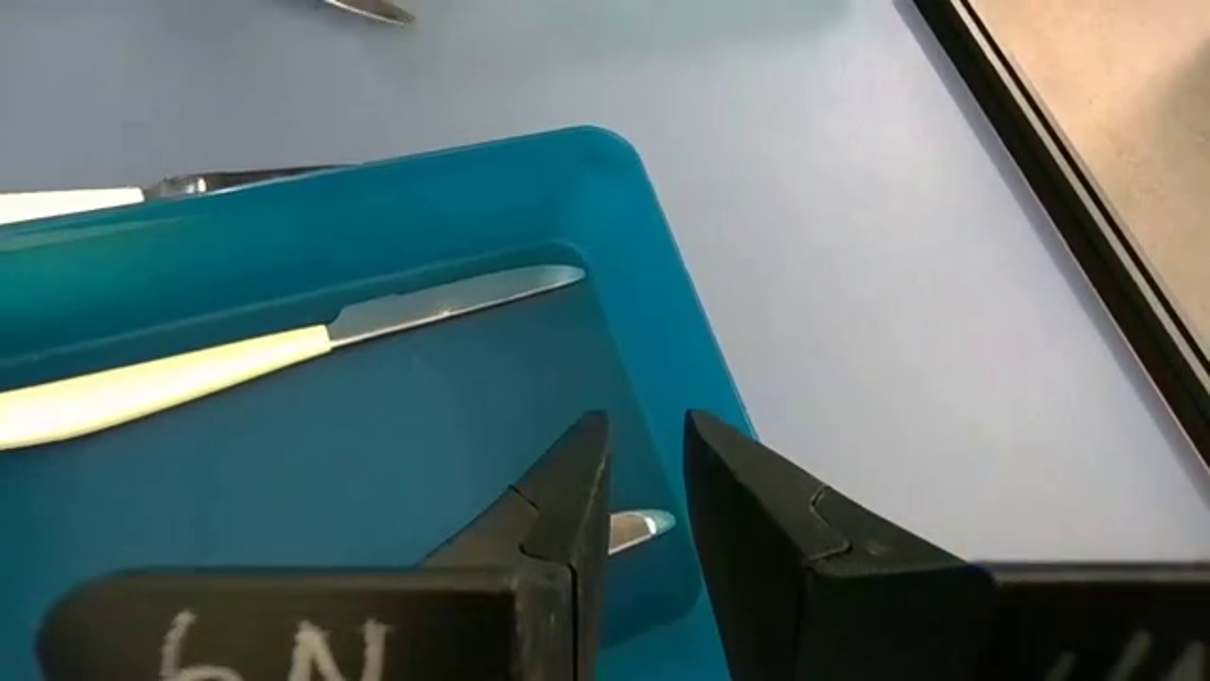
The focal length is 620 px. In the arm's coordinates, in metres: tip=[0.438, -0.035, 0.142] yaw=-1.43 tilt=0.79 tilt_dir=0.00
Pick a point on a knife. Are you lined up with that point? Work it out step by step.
Knife: at (284, 354)
Going straight down, the gripper lands at: (576, 530)
Error right in the picture: about -0.116 m
Error up in the picture: about 0.060 m
Picture right, in the arm's axes = (cos(yaw), sin(yaw)) = (cos(-1.43), sin(-1.43)) = (0.140, -0.990)
Picture up, in the arm's axes = (-sin(yaw), cos(yaw)) = (0.990, 0.140)
Move = error right * picture right + error up * picture up = -0.116 * (0.140, -0.990) + 0.060 * (0.990, 0.140) = (0.043, 0.123) m
Goal = tip + move = (0.438, -0.035) + (0.043, 0.123) = (0.481, 0.088) m
Distance to move = sqrt(0.043^2 + 0.123^2) = 0.130 m
Lined up (within 0.02 m)? 0.130 >= 0.02, so no
